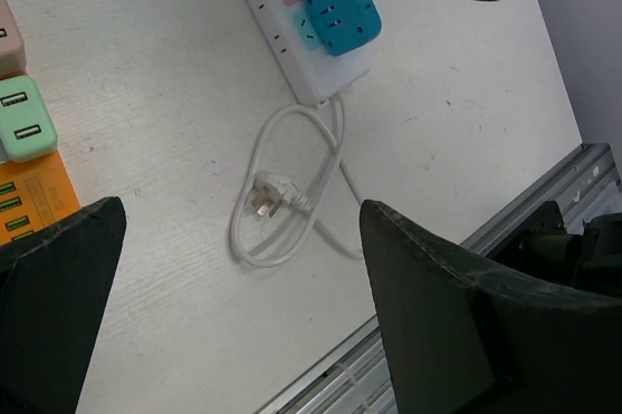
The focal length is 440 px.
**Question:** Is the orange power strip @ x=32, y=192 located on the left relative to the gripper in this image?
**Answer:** Yes

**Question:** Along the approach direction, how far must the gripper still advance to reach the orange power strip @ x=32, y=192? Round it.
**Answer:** Approximately 7 cm

